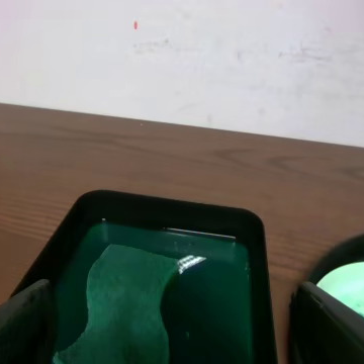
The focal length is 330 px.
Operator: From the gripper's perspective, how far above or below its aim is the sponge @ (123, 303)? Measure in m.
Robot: Down: 0.120m
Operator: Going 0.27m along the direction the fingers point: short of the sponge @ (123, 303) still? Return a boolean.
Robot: False
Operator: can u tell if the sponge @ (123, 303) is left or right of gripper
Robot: Left
